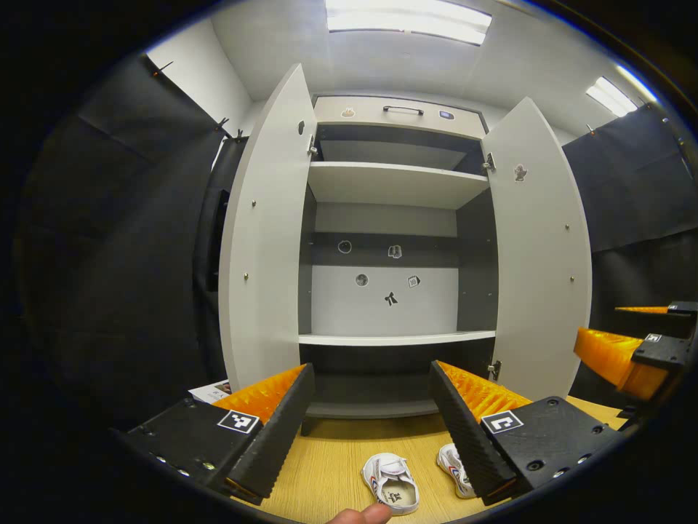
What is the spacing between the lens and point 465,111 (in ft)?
1.669

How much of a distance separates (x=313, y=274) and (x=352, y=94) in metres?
0.667

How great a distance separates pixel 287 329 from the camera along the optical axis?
1.294 feet

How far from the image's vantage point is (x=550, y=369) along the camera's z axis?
0.236 meters

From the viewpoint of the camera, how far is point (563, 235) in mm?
248

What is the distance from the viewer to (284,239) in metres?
0.391

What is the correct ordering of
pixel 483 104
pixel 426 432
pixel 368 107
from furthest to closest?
1. pixel 483 104
2. pixel 368 107
3. pixel 426 432

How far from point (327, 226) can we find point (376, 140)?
13.76 inches

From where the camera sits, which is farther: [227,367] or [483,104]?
[483,104]

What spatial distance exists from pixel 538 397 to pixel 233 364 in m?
0.484

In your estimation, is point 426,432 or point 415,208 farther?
point 415,208

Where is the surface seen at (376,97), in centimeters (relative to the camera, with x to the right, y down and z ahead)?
(6.0, -57.0, 53.6)

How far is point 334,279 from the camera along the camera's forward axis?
0.733m

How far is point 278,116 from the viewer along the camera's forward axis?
281mm

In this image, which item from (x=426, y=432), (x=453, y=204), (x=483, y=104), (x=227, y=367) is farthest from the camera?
(x=483, y=104)

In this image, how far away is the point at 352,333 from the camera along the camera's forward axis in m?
0.710

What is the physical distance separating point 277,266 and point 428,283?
524mm

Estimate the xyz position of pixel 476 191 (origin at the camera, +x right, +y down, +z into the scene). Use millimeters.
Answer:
(354, -232, 557)

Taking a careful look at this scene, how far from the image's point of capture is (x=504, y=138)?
0.379m

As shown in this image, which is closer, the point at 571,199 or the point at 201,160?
the point at 571,199

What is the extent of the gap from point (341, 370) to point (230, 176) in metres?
1.109

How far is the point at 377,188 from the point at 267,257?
439 millimetres

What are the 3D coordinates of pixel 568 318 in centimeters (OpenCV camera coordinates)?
(33.1, 9.9, 22.6)
